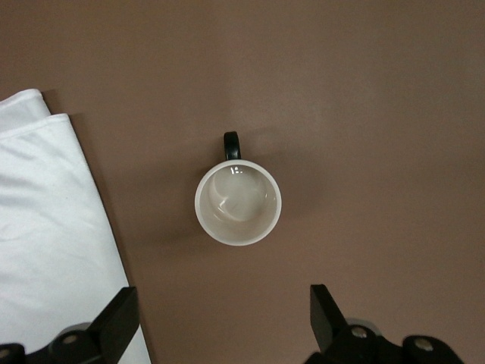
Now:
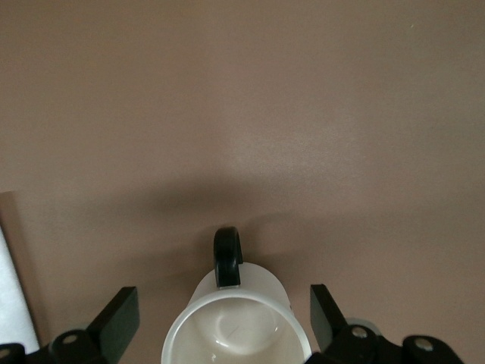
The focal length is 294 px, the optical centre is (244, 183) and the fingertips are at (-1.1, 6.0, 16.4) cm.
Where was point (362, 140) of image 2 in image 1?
[324, 77]
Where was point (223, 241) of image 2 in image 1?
[229, 136]
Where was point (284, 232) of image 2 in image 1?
[269, 140]
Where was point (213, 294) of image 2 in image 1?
[224, 163]
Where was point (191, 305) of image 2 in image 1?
[211, 169]
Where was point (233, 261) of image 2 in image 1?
[235, 151]
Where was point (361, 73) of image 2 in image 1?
[324, 28]
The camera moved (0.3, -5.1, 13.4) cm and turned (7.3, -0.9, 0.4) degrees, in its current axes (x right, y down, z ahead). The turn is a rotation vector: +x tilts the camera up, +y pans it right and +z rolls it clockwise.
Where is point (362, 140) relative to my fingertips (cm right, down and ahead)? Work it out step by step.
In image 1: (324, 77)
Lens distortion: small
Corrected for the turn = (324, 77) rotated by (-7.3, 0.9, -0.4) degrees = (325, 117)
Parallax in x = 325 − 362 = -37 px
Pixels from centre = 325 − 244 = 81 px
Depth = (focal length × move right − pixels from centre × move ahead) ÷ parallax = (294 × 0.3 − 81 × 13.4) ÷ (-37) = (88.2 − 1085.4) ÷ (-37) = -997.2 ÷ (-37) = 27.0 cm
Right of the camera = (x − centre x) × depth ÷ focal length = (362 − 244) × 27.0 ÷ 294 = 10.8 cm
Down from the camera = (y − centre y) × depth ÷ focal length = (140 − 183) × 27.0 ÷ 294 = -3.9 cm
Offset = (right, down, depth) − fingertips = (10.8, -3.9, 27.0) − (-1.1, 6.0, 16.4) = (11.9, -9.9, 10.6) cm
Between the fingers? no
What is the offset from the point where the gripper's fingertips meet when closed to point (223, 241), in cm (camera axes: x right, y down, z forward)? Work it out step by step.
In image 1: (229, 136)
Lens distortion: small
Corrected for the turn = (229, 136) rotated by (-7.3, 0.9, -0.4) degrees = (234, 174)
Parallax in y = 174 − 241 = -67 px
Pixels from centre = 174 − 183 = -9 px
Depth = (focal length × move down − pixels from centre × move ahead) ÷ parallax = (294 × (-5.1) − (-9) × 13.4) ÷ (-67) = (-1499.4 − (-120.6)) ÷ (-67) = -1378.8 ÷ (-67) = 20.6 cm
Right of the camera = (x − centre x) × depth ÷ focal length = (223 − 244) × 20.6 ÷ 294 = -1.5 cm
Down from the camera = (y − centre y) × depth ÷ focal length = (241 − 183) × 20.6 ÷ 294 = 4.1 cm
Offset = (right, down, depth) − fingertips = (-1.5, 4.1, 20.6) − (-1.1, 6.0, 16.4) = (-0.4, -1.9, 4.2) cm
Between the fingers? no
